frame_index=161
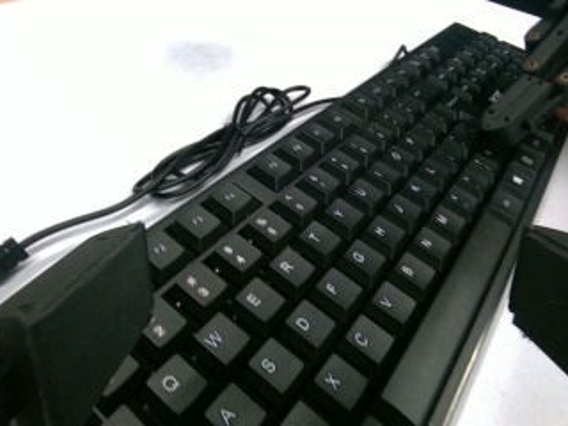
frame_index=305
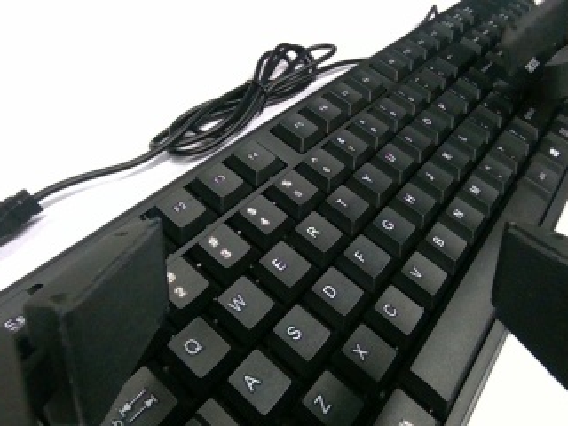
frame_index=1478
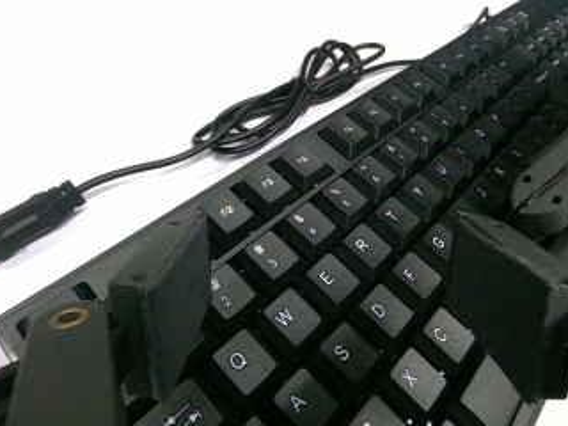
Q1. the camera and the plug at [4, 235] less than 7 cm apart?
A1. no

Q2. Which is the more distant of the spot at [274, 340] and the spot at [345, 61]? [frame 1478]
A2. It would be the spot at [345, 61].

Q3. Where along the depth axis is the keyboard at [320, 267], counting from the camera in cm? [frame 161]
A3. 15.6 cm.

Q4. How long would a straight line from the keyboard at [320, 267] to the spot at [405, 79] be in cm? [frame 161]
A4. Around 16.8 cm.

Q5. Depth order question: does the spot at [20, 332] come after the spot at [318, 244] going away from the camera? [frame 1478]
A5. no

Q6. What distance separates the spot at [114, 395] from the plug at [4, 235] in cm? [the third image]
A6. Just about 11.0 cm.

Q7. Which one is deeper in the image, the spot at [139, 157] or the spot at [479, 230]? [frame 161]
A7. The spot at [139, 157].

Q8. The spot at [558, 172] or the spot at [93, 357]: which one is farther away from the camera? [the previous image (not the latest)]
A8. The spot at [558, 172] is more distant.

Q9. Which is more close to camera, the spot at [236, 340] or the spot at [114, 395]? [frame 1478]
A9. Going with the spot at [114, 395].

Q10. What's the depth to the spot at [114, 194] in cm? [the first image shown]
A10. It's roughly 19.0 cm from the lens.

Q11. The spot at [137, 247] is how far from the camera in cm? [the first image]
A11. About 8.3 cm from the camera.

